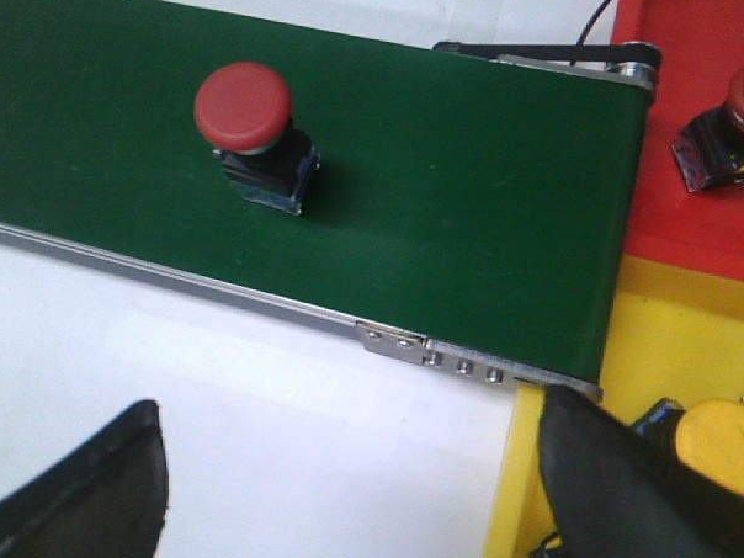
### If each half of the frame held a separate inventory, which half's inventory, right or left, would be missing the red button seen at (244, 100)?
right

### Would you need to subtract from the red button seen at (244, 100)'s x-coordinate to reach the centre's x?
no

